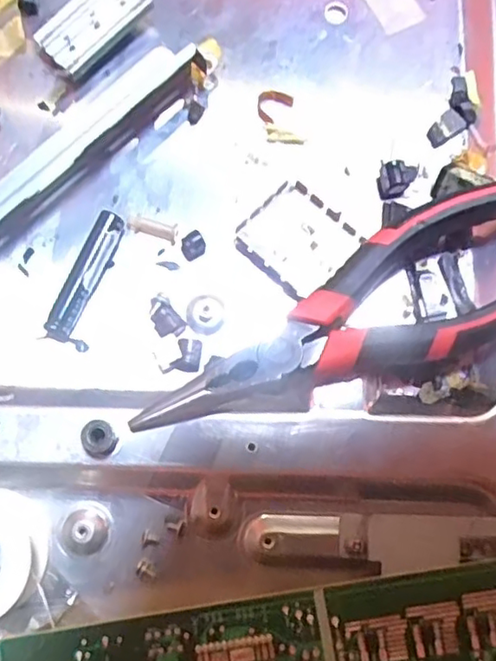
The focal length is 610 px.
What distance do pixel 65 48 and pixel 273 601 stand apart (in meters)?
0.23

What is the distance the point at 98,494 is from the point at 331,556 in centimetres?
8.7

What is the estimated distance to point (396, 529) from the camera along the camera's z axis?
8.28 inches

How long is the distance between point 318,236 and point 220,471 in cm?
10.4

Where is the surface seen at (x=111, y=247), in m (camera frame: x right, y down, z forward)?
(-0.053, -0.031, 0.235)

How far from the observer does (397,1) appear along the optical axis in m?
0.27

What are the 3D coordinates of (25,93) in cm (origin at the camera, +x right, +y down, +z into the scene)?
(-9.2, -9.7, 25.7)

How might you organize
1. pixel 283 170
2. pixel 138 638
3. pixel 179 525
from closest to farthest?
1. pixel 138 638
2. pixel 179 525
3. pixel 283 170

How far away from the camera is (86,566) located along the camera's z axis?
21.0 cm

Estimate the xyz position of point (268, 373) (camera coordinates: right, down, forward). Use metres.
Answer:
(0.007, 0.015, 0.212)

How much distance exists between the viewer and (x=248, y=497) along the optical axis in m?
0.21

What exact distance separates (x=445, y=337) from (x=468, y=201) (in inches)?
1.89

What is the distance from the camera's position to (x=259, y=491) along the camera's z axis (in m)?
0.21

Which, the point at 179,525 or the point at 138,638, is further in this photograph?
the point at 179,525

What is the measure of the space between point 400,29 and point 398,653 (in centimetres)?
23.8

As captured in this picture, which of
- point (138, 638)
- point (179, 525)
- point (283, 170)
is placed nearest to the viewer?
point (138, 638)

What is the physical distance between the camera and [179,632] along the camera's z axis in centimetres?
18.0

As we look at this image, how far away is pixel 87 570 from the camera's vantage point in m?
0.21

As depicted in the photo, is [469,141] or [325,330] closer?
[325,330]

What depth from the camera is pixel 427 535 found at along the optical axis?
210 millimetres

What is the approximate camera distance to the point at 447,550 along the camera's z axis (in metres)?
0.21

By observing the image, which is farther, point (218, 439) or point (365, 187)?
point (365, 187)

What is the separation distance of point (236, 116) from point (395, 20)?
7.9 cm
